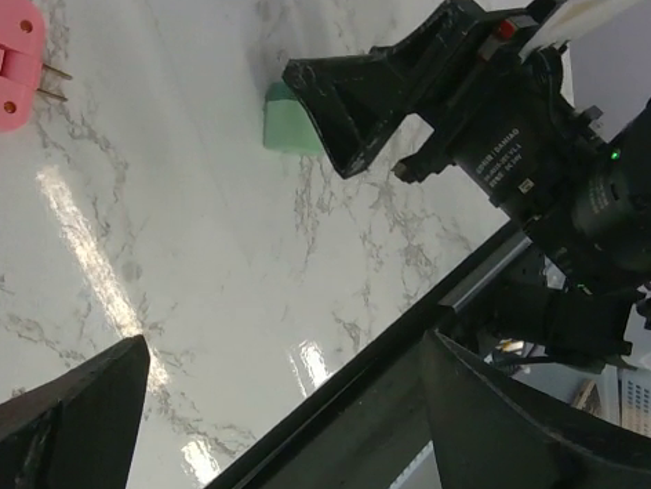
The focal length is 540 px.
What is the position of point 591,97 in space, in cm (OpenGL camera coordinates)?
(34.9, 19.3, -74.7)

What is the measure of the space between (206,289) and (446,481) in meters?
0.261

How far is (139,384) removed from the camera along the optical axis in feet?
0.440

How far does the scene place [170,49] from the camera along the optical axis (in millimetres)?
324

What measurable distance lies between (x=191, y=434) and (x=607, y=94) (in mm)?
673

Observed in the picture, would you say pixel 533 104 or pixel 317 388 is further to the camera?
pixel 317 388

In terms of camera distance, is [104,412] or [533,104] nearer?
[104,412]

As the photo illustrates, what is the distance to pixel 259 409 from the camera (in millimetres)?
401

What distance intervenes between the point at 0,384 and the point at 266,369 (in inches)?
7.22

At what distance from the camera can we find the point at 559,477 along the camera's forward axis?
73 mm

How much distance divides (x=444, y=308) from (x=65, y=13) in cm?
42.1

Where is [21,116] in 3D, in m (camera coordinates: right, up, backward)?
(-0.149, 0.063, -0.258)

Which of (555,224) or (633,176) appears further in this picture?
(555,224)

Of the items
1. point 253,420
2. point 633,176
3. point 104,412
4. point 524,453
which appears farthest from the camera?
point 253,420

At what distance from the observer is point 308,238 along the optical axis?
417 mm

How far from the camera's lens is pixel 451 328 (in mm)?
554

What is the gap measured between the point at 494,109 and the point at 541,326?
0.353 m

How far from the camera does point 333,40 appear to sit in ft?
1.355

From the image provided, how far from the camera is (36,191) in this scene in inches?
10.96

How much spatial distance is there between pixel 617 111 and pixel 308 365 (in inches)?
22.17

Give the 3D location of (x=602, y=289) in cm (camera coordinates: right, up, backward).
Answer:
(13.1, -2.2, -26.4)

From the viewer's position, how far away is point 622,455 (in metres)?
0.068

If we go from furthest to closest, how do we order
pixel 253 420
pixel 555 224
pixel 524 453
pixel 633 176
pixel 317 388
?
pixel 317 388 > pixel 253 420 > pixel 555 224 > pixel 633 176 > pixel 524 453
